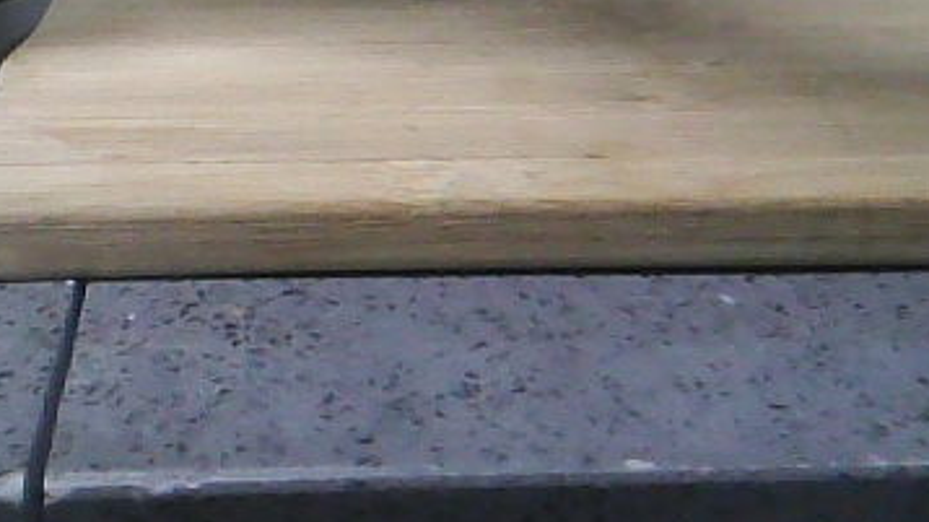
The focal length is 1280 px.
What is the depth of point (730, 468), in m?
0.210
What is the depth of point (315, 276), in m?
0.258
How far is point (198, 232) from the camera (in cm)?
25.5
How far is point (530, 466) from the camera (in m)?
0.209
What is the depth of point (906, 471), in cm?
21.1
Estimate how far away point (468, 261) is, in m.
0.258
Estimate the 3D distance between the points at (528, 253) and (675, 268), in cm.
3.1
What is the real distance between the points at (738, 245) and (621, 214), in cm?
2.6
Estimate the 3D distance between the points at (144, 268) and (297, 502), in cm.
6.7
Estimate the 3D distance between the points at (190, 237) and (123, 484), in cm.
6.2
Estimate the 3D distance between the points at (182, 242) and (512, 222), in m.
0.066
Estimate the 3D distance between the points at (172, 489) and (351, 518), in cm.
3.0
